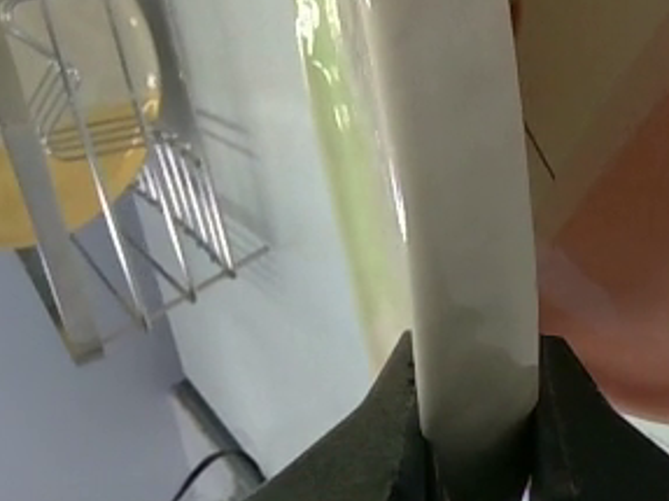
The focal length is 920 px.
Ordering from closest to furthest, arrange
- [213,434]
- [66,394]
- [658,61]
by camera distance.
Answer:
[658,61] → [213,434] → [66,394]

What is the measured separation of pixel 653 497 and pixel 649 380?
0.396 ft

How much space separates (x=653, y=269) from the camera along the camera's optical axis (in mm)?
186

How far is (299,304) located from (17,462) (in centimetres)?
56.4

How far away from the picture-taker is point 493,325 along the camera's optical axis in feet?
0.333

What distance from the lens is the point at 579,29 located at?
0.189 meters

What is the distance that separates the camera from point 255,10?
1.388ft

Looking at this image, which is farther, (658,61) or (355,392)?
(355,392)

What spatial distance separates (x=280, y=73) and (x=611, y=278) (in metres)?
0.251

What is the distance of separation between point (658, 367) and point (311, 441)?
41.3 cm

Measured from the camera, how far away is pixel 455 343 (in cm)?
10.2

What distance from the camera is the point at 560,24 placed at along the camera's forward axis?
19.4 centimetres

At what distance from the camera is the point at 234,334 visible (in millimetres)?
681

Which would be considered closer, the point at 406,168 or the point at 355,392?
the point at 406,168

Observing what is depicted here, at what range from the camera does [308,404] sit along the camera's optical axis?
55.5 cm

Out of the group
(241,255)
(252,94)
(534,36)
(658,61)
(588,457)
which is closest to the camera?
(588,457)

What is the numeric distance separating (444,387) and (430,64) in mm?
38

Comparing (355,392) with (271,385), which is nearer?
(355,392)

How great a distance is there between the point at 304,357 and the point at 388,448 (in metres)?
0.439

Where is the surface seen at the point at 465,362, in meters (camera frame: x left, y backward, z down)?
(-0.015, -0.104, 0.013)

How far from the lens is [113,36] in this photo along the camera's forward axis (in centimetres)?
51.5

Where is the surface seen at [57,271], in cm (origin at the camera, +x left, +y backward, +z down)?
(12.6, -45.0, 0.9)

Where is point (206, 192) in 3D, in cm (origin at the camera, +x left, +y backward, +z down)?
(8.0, -61.0, -3.8)
